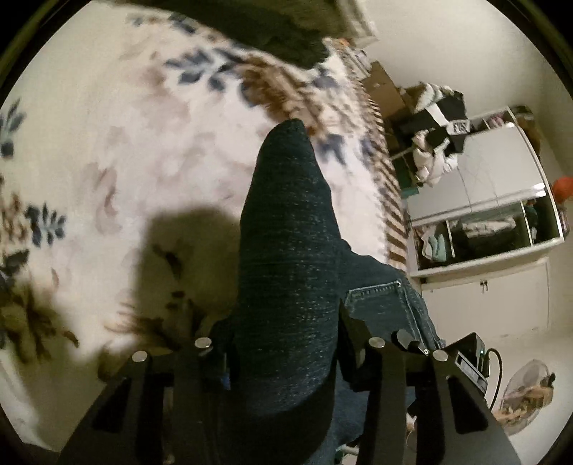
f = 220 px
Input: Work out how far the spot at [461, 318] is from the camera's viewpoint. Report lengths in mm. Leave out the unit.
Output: 2127
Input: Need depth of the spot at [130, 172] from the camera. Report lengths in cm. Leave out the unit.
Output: 11.6
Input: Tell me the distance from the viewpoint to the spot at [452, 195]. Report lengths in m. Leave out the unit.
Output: 1.986
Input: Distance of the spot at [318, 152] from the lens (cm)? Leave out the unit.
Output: 25.8
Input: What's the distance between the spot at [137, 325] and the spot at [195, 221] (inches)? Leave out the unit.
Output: 3.4
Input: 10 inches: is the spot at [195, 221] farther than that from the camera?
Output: No
